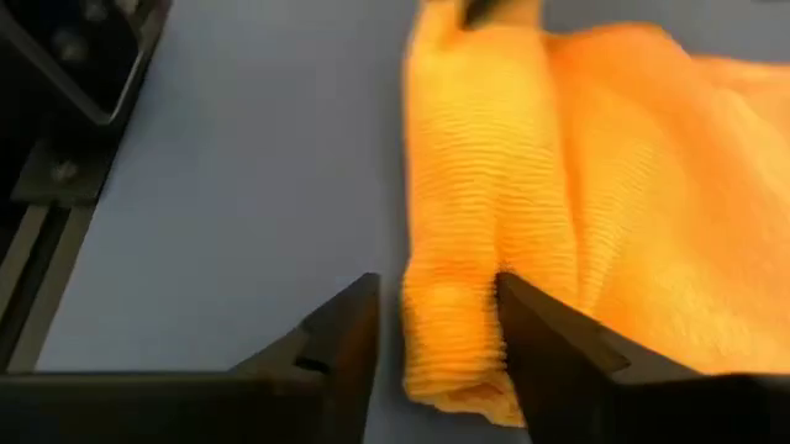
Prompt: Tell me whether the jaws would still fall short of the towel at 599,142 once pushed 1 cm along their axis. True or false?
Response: true

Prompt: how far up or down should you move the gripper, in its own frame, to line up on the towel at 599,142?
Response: up: 3.7 cm

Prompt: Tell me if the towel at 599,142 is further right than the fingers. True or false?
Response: true

